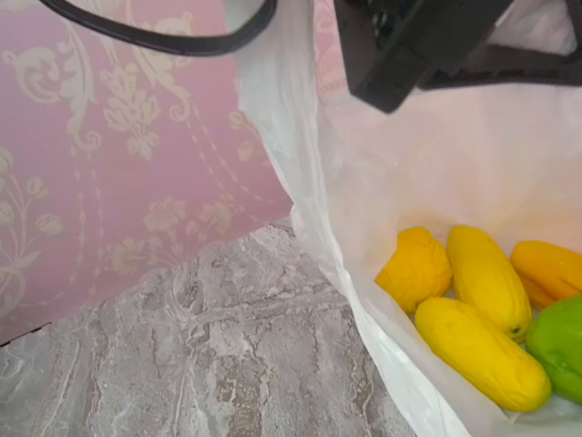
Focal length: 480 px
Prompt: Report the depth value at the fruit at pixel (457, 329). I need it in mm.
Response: Somewhere near 371 millimeters.

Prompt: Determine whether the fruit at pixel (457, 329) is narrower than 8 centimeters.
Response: yes

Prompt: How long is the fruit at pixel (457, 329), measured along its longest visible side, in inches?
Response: Estimated 4.5 inches.

